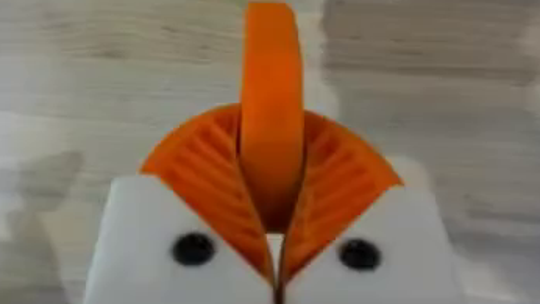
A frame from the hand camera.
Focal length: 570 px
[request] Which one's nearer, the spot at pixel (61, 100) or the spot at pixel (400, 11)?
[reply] the spot at pixel (400, 11)
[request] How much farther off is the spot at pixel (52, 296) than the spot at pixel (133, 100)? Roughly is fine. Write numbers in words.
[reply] seven centimetres
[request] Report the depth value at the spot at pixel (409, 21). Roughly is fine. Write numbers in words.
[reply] thirty-four centimetres
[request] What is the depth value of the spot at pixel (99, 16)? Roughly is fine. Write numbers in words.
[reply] thirty-eight centimetres
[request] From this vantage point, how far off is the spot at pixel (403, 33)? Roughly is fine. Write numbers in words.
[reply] thirty-four centimetres
